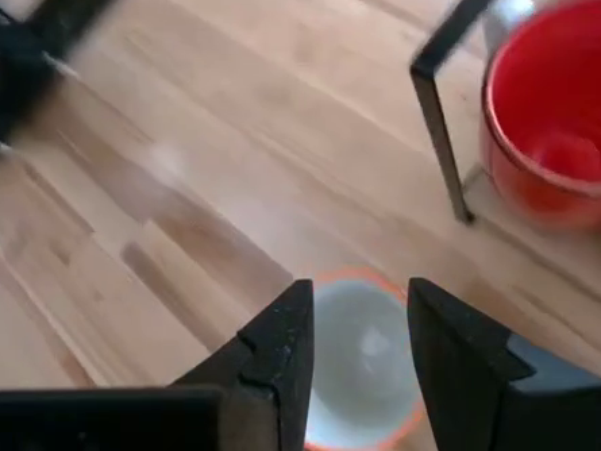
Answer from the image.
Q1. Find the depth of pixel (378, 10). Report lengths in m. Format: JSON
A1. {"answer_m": 0.37}

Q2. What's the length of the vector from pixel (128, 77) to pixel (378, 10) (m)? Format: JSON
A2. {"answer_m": 0.26}

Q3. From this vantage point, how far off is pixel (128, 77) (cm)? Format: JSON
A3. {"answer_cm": 45}

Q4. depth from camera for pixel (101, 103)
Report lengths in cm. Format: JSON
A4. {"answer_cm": 46}

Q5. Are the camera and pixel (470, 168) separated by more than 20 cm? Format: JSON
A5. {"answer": true}

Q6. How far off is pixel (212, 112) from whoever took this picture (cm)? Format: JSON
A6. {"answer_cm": 41}

